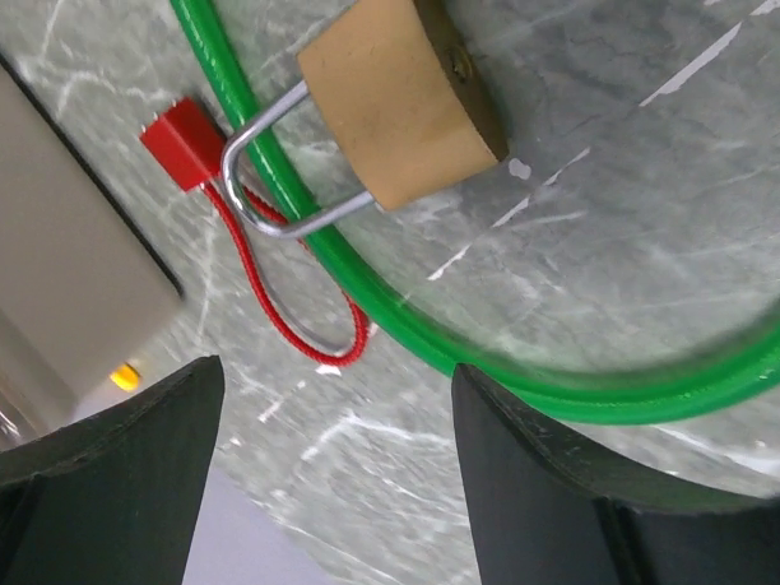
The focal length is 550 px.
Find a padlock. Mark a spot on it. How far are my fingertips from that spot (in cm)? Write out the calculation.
Where the fingertips would meet: pixel (338, 374), depth: about 14.9 cm
Padlock: pixel (394, 86), depth: about 14.9 cm
Ahead = object depth - fingertip depth = 14.9 - 14.9 = 0.0 cm
Right of the fingertips: about 1.5 cm
Down from the fingertips: about -7.8 cm
Distance = sqrt(ahead^2 + right^2 + down^2) = sqrt(0.0^2 + 1.5^2 + (-7.8)^2) = 7.9 cm
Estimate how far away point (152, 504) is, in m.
0.100
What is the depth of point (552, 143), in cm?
15.3
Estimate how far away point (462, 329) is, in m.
0.219
